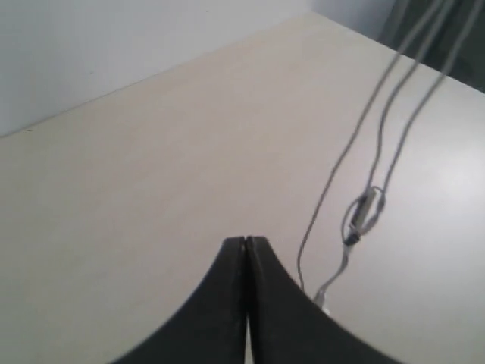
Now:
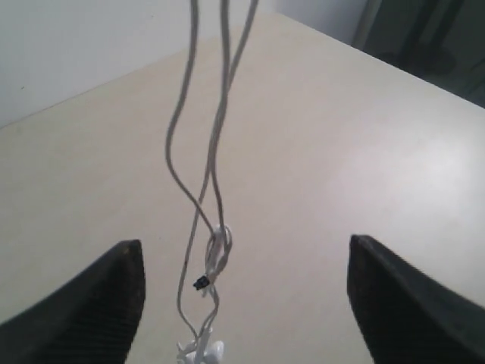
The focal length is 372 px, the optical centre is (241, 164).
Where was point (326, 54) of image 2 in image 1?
[362, 53]
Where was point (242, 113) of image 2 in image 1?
[287, 106]
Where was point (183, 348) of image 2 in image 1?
hidden
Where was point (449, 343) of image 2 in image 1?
on the gripper
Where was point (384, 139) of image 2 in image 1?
[424, 135]
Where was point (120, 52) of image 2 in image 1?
[172, 45]
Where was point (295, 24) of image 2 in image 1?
[331, 24]
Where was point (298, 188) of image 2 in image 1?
[345, 178]
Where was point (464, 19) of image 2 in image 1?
out of view
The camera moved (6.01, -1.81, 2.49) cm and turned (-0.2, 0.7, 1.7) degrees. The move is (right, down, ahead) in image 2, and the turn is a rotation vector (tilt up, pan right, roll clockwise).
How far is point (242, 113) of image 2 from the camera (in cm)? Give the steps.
In image 1: (287, 106)
Lens distortion: small
Corrected for the turn = (287, 106) rotated by (0.2, -0.7, -1.7) degrees = (281, 103)
Parallax in x = 281 - 242 = 39 px
Pixels from centre = 281 - 241 = 40 px
Depth = (focal length * move right - pixels from centre * move ahead) / parallax = (372 * 6.01 - 40 * 2.49) / 39 = (2235.72 - 99.6) / 39 = 2136.12 / 39 = 54.8 cm
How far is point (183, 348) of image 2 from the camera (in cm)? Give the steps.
In image 1: hidden, so can't triangulate
Depth by eye ≈ 32.2 cm
